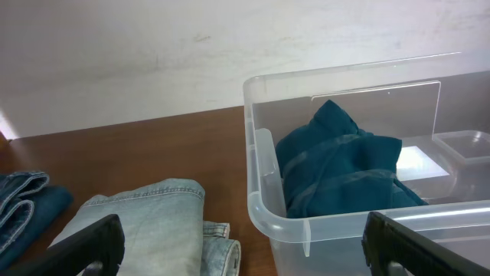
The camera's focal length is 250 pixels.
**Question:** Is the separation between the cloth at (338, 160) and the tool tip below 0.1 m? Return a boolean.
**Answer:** false

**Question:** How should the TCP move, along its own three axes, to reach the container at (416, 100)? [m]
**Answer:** right: 0.259 m, then down: 0.040 m, then forward: 0.293 m

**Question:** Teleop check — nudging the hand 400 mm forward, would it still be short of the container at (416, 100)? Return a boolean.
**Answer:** false

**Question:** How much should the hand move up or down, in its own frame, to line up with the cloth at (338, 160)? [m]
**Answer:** down: 0.071 m

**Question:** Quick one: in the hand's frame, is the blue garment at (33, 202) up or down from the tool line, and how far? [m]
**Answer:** down: 0.130 m

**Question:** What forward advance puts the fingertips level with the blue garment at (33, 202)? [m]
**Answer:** 0.164 m

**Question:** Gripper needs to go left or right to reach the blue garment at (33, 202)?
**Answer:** left

